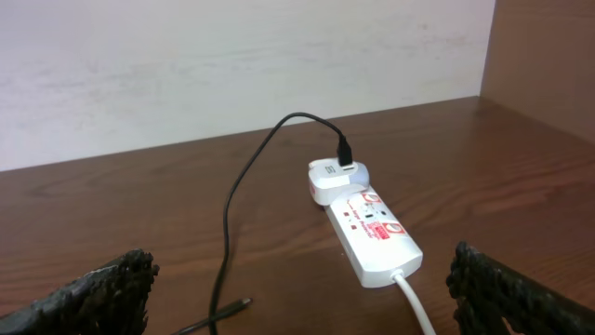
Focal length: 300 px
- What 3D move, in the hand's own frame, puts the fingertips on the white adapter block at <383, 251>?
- The fingertips will meet the white adapter block at <383, 251> after a gripper-frame move of 8 cm right, 12 cm down and 15 cm forward.
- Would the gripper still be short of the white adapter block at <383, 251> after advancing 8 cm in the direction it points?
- yep
